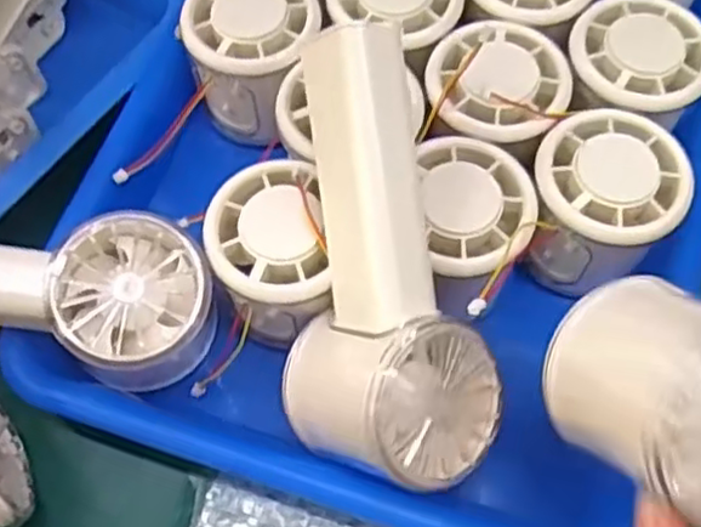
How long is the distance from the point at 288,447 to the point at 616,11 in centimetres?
22.3

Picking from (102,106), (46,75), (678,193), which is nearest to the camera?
(678,193)

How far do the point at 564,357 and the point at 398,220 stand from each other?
69 millimetres

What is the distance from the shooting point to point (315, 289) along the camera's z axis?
11.25 inches

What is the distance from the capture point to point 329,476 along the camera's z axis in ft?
1.033

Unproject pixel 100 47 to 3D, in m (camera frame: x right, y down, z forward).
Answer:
(-0.124, -0.107, 0.400)

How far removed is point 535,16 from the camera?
1.104ft

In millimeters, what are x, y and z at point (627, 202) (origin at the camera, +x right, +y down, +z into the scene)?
(101, -22, 293)

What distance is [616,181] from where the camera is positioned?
29.6 cm

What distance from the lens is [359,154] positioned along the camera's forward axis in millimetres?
261

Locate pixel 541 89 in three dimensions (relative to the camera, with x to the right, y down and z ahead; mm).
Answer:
(76, -69, 320)

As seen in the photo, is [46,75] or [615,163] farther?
[46,75]

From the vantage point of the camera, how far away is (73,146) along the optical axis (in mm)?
348

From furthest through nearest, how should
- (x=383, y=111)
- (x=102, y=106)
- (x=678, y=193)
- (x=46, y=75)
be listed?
(x=46, y=75) → (x=102, y=106) → (x=678, y=193) → (x=383, y=111)

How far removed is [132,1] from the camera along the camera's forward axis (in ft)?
1.301

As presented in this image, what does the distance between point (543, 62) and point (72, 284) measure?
20.1 centimetres

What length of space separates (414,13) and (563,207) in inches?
4.13

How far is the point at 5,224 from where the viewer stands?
0.336 meters

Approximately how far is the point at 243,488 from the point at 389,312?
102 millimetres

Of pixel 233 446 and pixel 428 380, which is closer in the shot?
pixel 428 380

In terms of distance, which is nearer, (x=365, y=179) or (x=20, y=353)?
(x=365, y=179)

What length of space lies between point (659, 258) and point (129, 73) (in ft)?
0.785

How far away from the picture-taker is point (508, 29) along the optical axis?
1.085 feet
